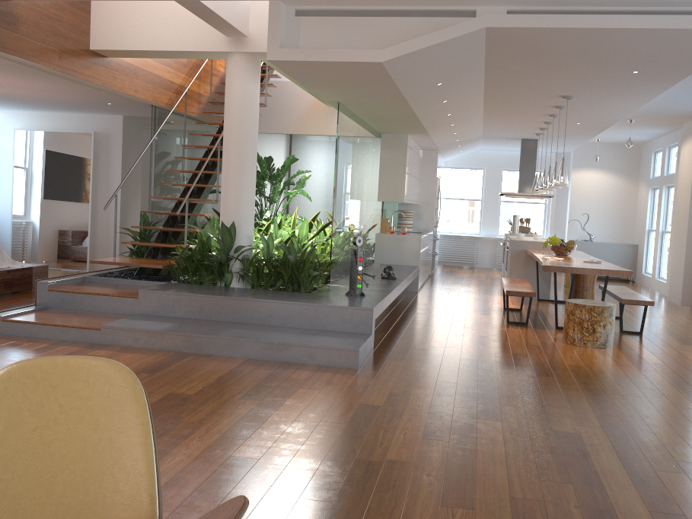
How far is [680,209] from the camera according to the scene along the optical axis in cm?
1007

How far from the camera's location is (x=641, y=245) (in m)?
12.9

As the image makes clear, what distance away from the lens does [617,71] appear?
19.5 feet

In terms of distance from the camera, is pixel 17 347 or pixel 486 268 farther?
pixel 486 268

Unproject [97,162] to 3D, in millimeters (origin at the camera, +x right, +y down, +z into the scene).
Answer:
(-3714, -1454, 10168)

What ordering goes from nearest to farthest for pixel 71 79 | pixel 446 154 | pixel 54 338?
pixel 54 338, pixel 71 79, pixel 446 154

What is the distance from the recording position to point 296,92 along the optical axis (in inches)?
416

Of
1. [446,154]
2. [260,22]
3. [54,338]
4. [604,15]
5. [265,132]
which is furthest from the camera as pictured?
[446,154]

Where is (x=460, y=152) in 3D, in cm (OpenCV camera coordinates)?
(230, -216, 1354)

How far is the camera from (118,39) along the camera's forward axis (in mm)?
6502

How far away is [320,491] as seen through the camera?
9.43 feet

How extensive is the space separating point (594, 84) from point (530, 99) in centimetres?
114

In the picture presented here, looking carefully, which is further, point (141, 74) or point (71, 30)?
point (141, 74)

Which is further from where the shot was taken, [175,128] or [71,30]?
[175,128]

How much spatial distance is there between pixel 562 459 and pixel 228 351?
2.73 metres

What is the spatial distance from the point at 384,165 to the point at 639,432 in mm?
6505

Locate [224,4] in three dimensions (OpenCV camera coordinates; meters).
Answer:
(-1.02, -2.13, 5.63)

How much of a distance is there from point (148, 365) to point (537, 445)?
2.73 m

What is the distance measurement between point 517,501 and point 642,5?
3576mm

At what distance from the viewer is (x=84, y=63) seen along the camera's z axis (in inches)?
256

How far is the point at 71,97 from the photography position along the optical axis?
332 inches

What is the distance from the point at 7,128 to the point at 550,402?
30.7 feet

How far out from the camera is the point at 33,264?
27.0 feet
